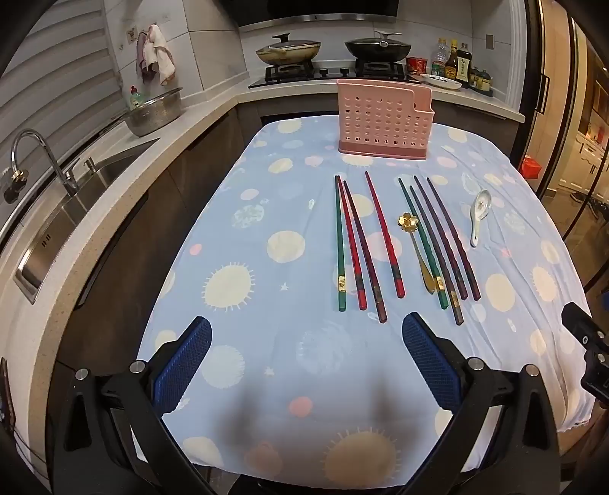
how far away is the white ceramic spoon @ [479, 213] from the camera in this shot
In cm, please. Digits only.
29.8
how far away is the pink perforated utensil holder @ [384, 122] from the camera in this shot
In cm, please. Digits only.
37.1
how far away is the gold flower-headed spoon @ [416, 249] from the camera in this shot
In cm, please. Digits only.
27.3
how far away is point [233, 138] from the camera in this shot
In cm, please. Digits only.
85.0
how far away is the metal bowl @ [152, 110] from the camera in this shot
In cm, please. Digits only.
59.5
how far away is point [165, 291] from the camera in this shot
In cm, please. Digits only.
26.9
